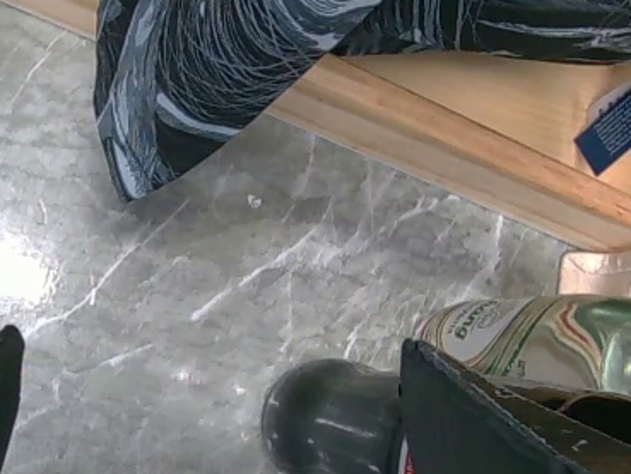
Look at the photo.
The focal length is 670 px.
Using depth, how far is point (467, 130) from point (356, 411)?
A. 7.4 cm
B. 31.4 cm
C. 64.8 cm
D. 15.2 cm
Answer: D.
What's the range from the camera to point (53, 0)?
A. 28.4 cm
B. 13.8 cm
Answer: A.
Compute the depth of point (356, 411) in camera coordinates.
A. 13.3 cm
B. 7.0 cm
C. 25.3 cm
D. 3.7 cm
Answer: C.
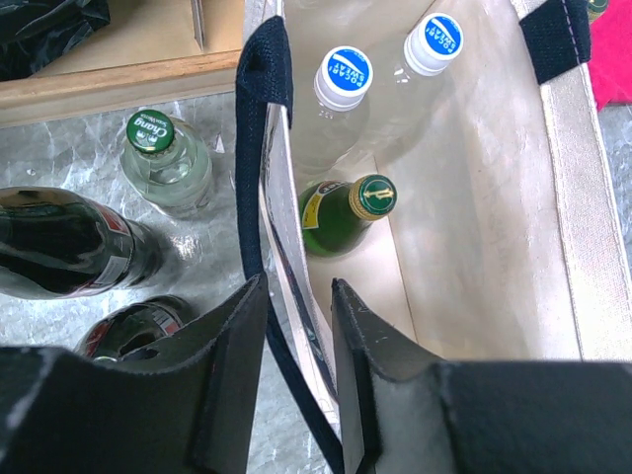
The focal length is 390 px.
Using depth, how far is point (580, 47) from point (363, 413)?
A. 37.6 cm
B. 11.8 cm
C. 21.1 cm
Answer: C.
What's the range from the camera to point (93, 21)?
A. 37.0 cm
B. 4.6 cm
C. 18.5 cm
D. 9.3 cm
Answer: A.
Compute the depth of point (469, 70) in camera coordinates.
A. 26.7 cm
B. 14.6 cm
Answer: A.
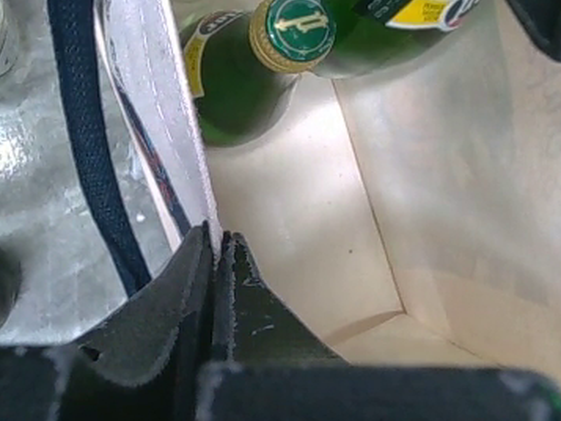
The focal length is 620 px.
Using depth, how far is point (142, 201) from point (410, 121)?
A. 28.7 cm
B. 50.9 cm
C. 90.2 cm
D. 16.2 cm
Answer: D.
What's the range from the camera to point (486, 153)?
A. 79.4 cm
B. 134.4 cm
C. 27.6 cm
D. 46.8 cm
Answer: C.
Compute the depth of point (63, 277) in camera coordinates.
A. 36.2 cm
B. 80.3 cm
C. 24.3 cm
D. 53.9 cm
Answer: A.
